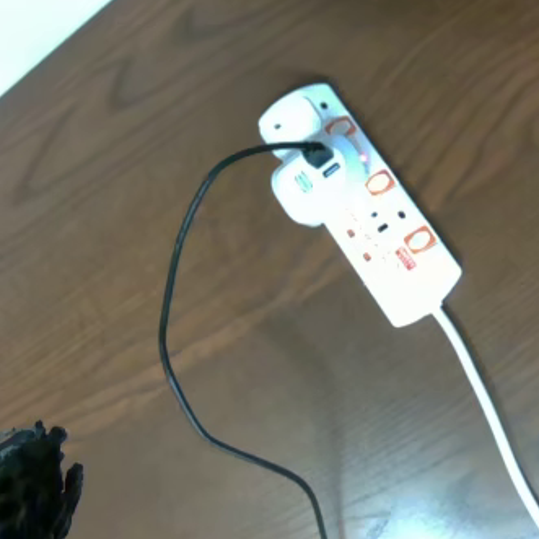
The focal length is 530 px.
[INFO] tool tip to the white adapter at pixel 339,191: 30.1 cm.
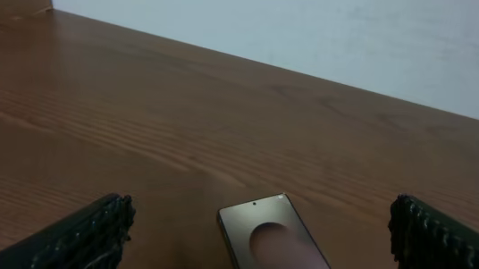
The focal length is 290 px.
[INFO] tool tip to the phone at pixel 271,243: 18.3 cm.
